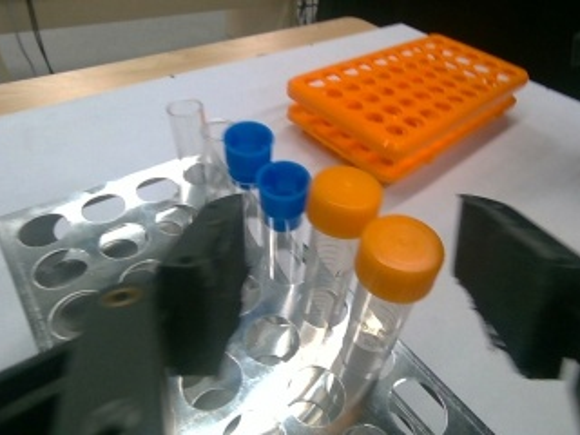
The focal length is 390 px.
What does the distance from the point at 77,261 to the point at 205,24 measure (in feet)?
7.939

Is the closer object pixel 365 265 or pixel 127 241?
pixel 365 265

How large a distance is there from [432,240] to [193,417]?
0.281 ft

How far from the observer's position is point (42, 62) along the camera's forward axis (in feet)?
4.462

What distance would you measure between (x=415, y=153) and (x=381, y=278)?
245 millimetres

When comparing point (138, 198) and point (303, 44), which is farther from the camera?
point (303, 44)

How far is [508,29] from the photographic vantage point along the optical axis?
1016 millimetres

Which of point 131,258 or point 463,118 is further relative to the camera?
point 463,118

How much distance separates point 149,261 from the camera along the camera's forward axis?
0.156 metres

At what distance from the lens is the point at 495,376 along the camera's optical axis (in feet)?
0.688

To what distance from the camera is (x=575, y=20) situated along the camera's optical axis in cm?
87.6

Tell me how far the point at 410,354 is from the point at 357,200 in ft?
0.218

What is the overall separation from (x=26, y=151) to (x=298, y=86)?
21.9cm

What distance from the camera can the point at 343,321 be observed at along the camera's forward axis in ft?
0.471

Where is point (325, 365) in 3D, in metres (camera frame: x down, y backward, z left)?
(0.050, -0.131, -0.012)

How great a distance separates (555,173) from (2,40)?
1.559 meters

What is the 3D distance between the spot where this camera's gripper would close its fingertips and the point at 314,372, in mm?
53

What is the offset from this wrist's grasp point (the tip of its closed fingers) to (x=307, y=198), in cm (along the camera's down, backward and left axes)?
(-0.7, -0.1, 1.1)

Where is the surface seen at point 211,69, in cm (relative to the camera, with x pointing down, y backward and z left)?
(-16.4, -44.1, 8.7)

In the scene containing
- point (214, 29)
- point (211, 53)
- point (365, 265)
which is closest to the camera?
point (365, 265)

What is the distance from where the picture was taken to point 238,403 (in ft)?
0.395

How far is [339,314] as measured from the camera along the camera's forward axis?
14.5 cm

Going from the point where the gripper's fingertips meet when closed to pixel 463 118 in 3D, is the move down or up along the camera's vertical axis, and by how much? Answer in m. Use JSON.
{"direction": "up", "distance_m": 0.087}

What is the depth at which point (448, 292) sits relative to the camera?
24.8cm

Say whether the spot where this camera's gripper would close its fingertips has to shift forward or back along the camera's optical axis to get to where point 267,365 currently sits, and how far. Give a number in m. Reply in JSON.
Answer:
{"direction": "forward", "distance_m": 0.019}

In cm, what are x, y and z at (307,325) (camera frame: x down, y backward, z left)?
(3.9, -14.2, -0.6)

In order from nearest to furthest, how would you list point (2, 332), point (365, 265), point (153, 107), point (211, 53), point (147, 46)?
1. point (365, 265)
2. point (2, 332)
3. point (153, 107)
4. point (211, 53)
5. point (147, 46)
